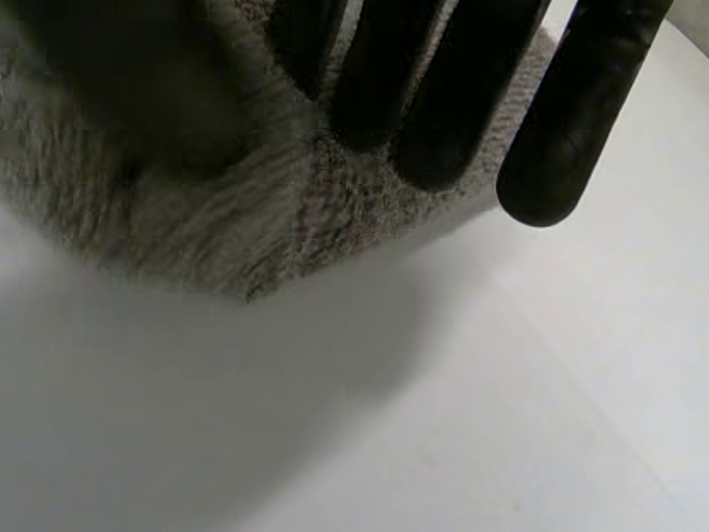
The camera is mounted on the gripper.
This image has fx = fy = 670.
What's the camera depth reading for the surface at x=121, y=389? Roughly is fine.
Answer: 138 millimetres
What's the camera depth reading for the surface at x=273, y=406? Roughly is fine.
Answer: 150 millimetres
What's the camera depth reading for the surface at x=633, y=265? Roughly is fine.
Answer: 254 millimetres
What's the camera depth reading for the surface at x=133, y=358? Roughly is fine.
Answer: 142 millimetres
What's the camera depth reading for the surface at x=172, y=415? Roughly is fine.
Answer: 140 millimetres
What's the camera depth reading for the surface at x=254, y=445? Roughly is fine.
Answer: 145 millimetres
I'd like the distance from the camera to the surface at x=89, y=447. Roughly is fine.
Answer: 130 millimetres
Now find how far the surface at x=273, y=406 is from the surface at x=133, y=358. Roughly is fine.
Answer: 32 millimetres
